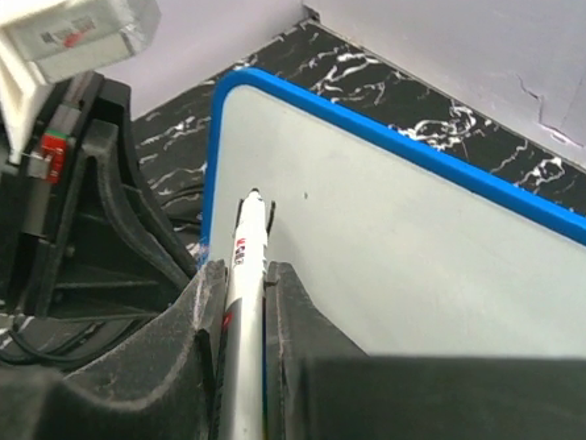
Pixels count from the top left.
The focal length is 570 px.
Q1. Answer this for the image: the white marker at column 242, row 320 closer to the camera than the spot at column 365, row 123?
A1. Yes

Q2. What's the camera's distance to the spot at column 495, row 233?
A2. 176 millimetres

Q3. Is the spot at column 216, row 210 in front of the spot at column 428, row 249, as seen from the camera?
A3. No

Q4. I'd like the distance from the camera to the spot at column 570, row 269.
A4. 165 millimetres

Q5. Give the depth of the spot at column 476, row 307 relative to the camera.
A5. 191 millimetres

